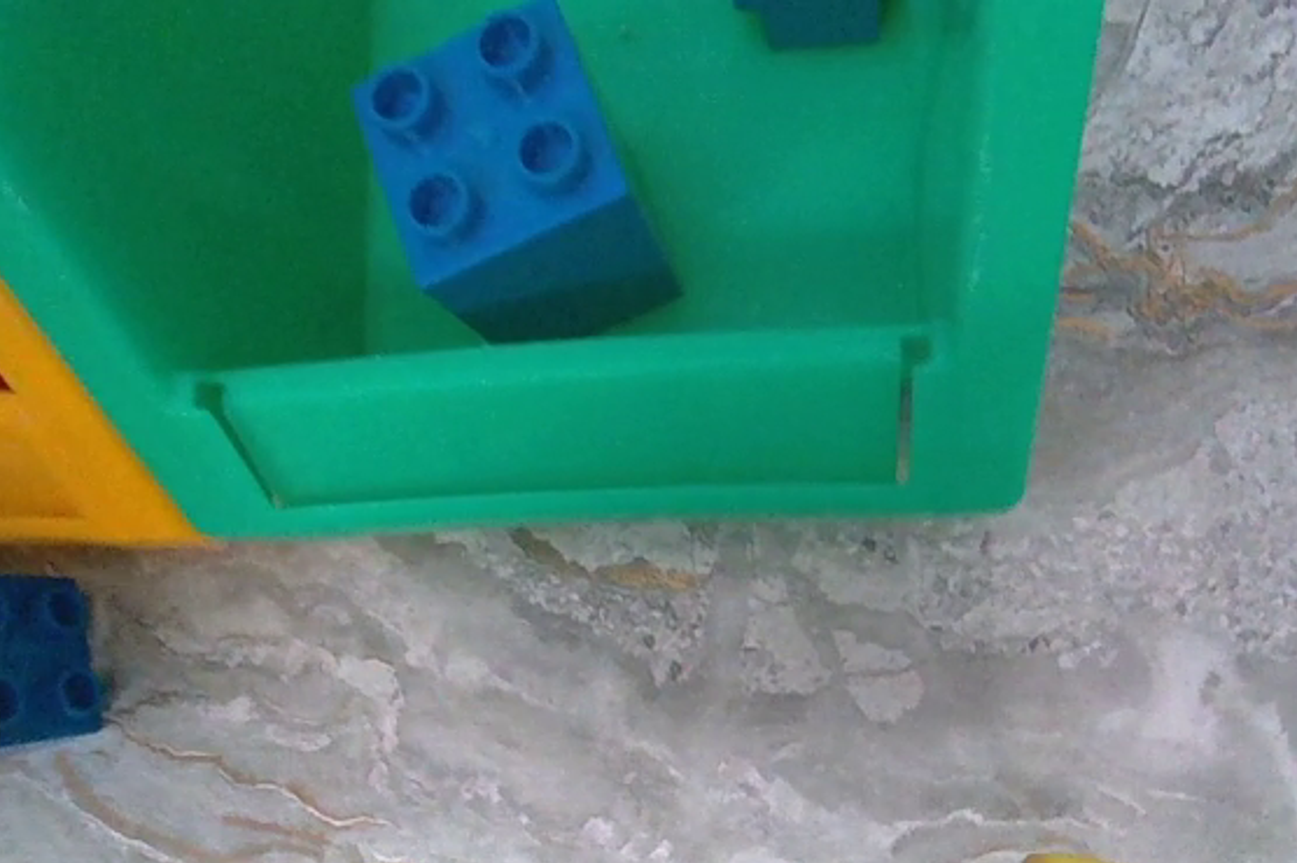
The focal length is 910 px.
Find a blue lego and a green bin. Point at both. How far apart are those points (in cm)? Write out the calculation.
Blue lego: pixel (526, 232), depth: about 11.9 cm
Green bin: pixel (857, 204), depth: about 15.1 cm
Difference in the image plane: about 5.1 cm
Depth difference = 15.1 - 11.9 = 3.2 cm
Total distance = sqrt(difference in the image plane^2 + depth difference^2) = sqrt(5.1^2 + 3.2^2) = 6.0 cm
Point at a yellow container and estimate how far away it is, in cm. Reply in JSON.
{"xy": [47, 467], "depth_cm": 13.3}
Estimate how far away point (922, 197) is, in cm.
13.9
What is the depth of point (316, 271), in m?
0.150
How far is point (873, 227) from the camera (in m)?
0.150
